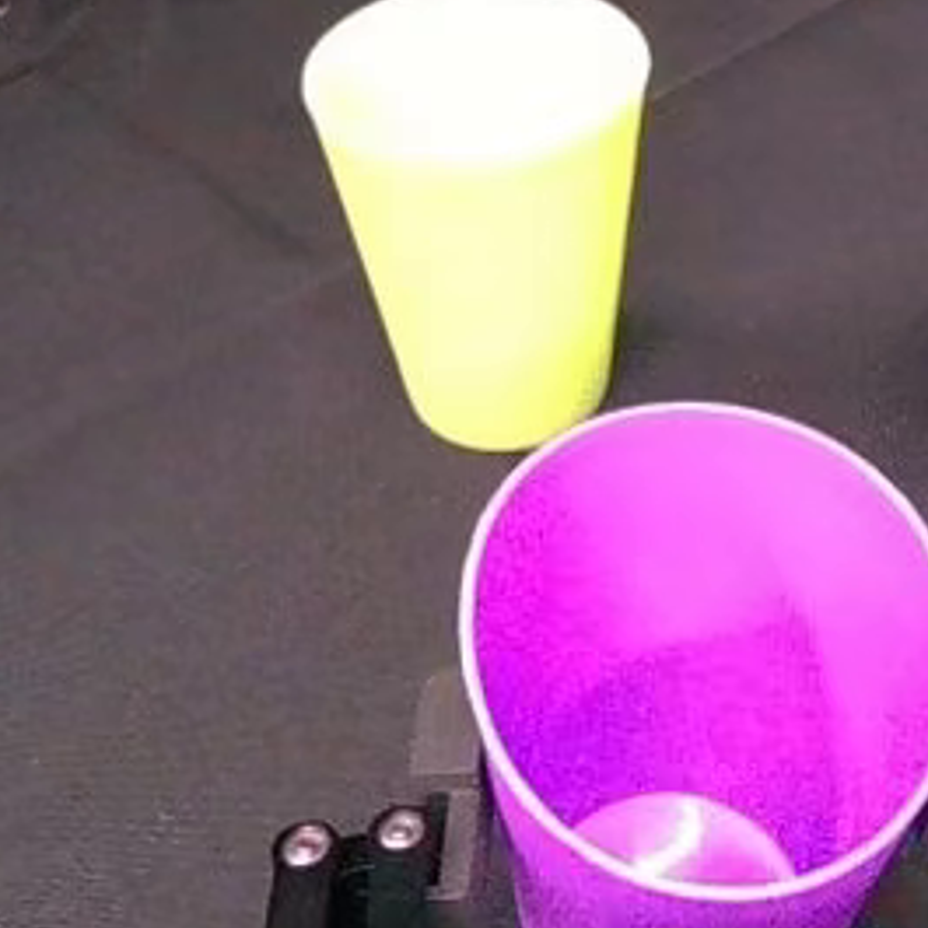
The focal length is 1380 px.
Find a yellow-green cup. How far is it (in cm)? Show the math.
Position in the image: (478, 103)
Opposite edges: (362, 255), (636, 158)
Apparent size = sqrt((636 - 362)**2 + (255 - 158)**2) = 291 px
True size ~ 5.5 cm
Depth = focal length * true size / apparent size = 1380 * 5.5 / 291 = 26.1 cm
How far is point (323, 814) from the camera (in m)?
0.229
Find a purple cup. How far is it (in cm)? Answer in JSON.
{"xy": [712, 628], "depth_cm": 18.9}
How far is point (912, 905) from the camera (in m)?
0.210
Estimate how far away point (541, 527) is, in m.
0.175
